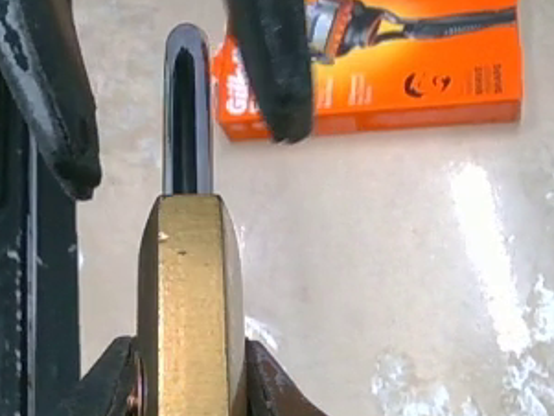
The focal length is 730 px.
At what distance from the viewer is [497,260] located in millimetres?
403

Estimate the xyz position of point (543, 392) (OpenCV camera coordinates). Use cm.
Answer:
(13.2, 9.3, 36.8)

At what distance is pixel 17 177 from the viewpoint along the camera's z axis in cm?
50.0

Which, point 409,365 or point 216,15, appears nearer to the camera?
point 409,365

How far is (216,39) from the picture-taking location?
20.09 inches

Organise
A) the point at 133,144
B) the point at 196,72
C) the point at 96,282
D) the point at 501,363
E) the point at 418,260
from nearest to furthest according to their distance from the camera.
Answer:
1. the point at 196,72
2. the point at 501,363
3. the point at 418,260
4. the point at 96,282
5. the point at 133,144

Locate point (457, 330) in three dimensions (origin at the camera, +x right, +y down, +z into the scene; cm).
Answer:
(9.5, 6.5, 39.1)

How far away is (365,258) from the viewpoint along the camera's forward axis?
0.420 meters

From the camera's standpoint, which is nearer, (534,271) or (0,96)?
(534,271)

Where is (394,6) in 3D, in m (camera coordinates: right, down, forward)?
(0.070, -0.121, 0.458)

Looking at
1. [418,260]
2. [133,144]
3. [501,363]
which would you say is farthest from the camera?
[133,144]

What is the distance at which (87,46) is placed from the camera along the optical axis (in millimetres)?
539

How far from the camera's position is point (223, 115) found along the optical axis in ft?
1.493

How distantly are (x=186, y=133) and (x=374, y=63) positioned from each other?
1.144ft

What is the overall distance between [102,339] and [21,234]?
0.333ft

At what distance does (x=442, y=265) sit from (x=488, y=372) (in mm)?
63

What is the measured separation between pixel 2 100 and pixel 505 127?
34.7 centimetres

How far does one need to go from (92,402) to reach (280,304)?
320 millimetres

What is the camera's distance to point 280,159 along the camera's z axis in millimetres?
460

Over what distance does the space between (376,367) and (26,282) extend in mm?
235

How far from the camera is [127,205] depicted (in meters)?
0.473

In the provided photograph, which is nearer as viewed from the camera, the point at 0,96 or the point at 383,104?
the point at 383,104

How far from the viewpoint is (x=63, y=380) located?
1.414 ft
